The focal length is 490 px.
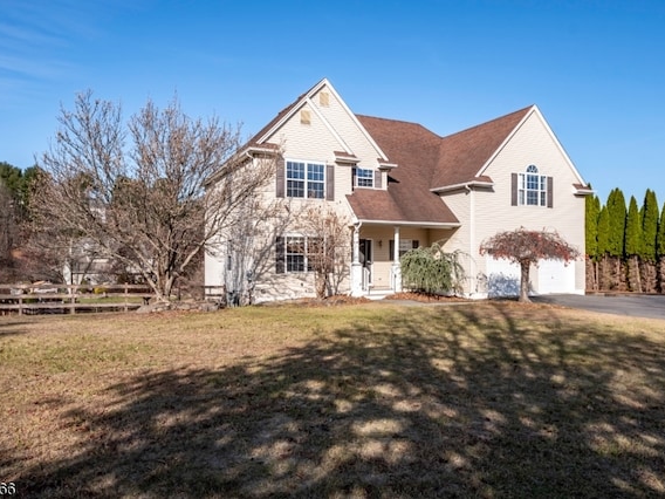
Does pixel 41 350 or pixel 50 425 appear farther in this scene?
pixel 41 350

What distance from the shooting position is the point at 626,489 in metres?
3.87

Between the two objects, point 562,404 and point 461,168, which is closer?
point 562,404

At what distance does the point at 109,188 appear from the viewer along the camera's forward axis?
15.7 meters

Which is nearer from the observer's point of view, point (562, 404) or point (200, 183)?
point (562, 404)

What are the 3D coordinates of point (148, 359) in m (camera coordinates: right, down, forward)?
(-3.21, 1.91, 8.52)

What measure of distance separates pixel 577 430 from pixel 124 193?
47.7ft

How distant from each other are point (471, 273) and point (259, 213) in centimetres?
992

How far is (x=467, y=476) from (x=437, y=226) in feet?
62.4

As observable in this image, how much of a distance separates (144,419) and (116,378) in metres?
2.07

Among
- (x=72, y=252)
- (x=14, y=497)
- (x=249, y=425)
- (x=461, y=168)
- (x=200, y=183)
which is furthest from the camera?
(x=461, y=168)

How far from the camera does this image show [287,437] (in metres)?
4.85

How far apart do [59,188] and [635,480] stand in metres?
15.9

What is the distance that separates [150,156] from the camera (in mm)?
15448

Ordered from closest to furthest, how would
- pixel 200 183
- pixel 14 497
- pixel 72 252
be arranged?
pixel 14 497 < pixel 200 183 < pixel 72 252

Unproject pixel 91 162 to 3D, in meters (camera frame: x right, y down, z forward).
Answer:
(-7.68, -2.78, 15.57)

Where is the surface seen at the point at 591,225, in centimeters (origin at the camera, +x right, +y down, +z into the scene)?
(1529, -142, 2914)

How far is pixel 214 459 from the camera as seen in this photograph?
4332 mm

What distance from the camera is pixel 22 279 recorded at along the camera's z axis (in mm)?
24891

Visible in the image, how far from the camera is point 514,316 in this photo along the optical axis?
1476 centimetres

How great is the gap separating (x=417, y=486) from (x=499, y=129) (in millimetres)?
22889

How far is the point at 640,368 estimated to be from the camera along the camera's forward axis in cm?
797

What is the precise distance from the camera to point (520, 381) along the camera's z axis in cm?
714
